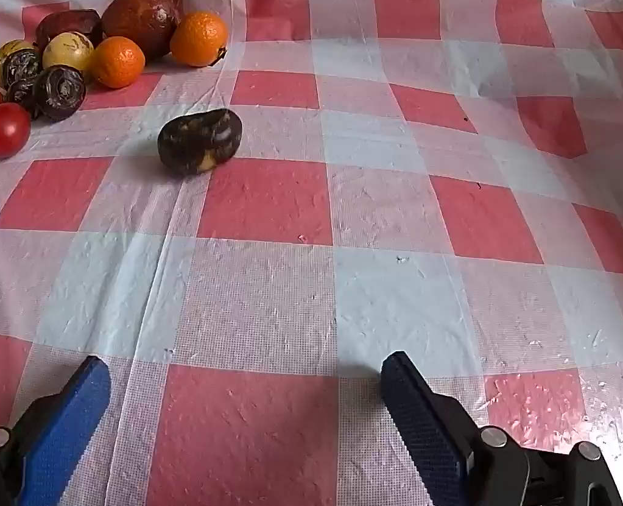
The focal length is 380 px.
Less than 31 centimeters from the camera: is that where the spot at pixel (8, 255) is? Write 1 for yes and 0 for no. 1
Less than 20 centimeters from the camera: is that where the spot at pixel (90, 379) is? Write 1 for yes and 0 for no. 1
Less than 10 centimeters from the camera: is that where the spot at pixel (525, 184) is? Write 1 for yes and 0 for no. 0
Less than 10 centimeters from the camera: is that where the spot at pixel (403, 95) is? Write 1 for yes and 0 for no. 0
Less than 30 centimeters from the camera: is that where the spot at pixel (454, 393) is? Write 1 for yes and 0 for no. 1
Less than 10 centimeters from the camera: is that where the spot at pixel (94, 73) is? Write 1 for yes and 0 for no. 0
